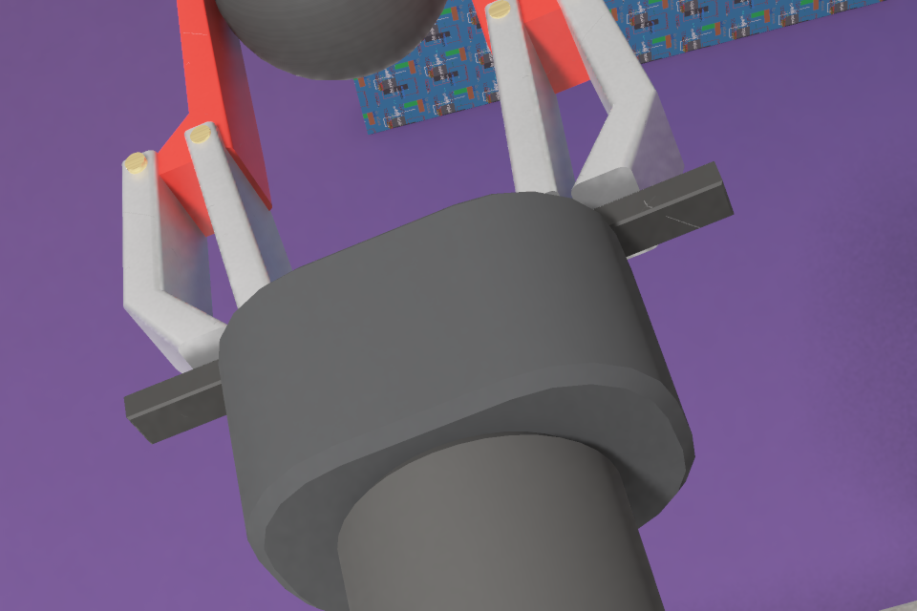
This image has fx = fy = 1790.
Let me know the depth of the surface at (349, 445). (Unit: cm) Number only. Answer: 29.4
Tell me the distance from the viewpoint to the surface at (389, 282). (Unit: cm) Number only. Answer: 31.0
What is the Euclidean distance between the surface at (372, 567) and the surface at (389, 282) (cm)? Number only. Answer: 5.1
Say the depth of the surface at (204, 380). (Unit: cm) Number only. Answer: 34.4
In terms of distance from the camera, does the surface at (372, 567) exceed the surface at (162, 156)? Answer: No.
